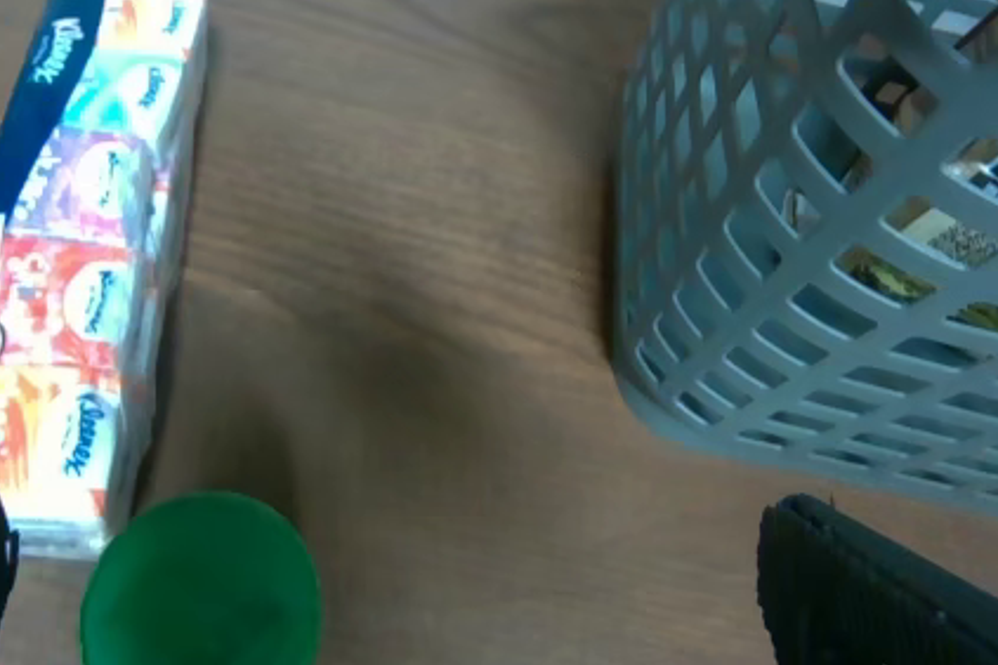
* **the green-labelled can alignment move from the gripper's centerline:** left: 5.1 cm and down: 10.4 cm
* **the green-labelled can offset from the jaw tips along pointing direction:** 7.7 cm
